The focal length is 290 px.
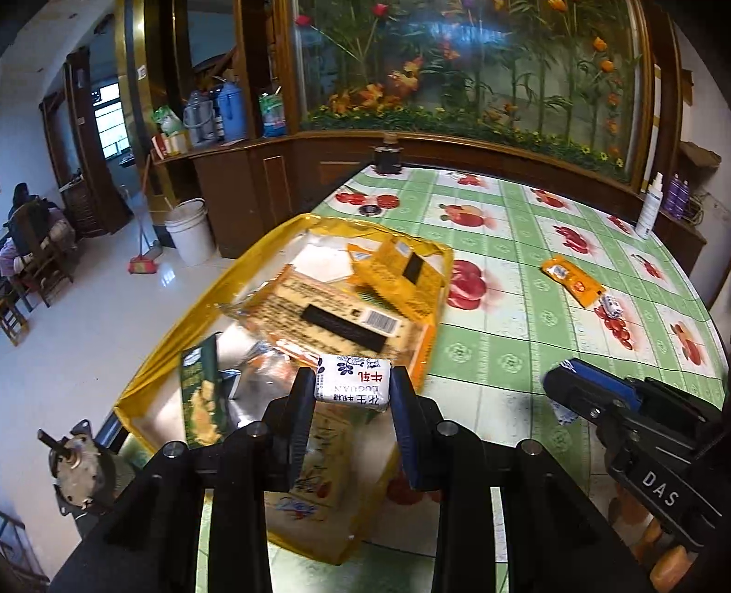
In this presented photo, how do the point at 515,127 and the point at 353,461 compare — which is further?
the point at 515,127

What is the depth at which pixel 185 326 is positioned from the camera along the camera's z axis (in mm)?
202

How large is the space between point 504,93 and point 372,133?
0.663 m

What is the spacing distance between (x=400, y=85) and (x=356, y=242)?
1.125 m

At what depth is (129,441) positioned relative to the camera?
15.1cm

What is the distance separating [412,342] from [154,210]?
2401 millimetres

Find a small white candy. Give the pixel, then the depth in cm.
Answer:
(353, 378), 11.4 cm

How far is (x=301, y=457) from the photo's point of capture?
0.080 meters

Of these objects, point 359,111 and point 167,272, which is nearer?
point 359,111

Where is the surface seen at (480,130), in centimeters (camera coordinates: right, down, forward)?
(53.7, -76.4, 107.5)

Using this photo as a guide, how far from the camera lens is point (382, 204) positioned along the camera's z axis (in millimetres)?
450

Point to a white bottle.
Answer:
(649,205)

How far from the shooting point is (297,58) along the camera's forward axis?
102.1 centimetres

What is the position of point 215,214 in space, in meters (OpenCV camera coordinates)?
(-0.900, -0.502, 1.509)

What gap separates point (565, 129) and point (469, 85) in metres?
0.506

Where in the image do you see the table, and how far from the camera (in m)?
[526, 331], 0.247 m

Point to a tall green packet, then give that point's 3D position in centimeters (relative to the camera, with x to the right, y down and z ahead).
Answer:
[201,400], at (-10.9, 6.9, 15.9)

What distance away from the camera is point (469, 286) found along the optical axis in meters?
0.299

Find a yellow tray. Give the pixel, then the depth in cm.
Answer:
[133, 394], 14.9 cm

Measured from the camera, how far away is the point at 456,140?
3.525ft

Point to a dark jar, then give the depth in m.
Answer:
(387, 157), 0.574 m

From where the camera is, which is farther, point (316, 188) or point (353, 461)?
point (316, 188)

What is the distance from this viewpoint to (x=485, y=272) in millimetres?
318
